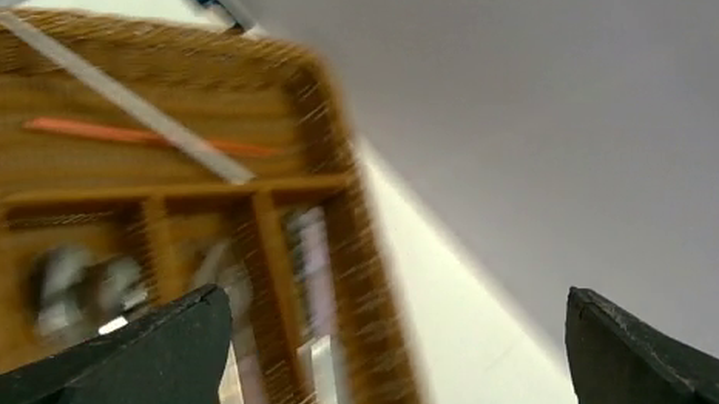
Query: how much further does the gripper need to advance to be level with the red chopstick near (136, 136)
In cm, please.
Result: around 26.3 cm
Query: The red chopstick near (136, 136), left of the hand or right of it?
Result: left
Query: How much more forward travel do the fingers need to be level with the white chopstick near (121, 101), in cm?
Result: around 28.2 cm
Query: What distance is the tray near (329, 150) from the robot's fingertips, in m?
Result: around 0.414 m
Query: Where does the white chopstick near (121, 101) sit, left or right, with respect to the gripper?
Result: left
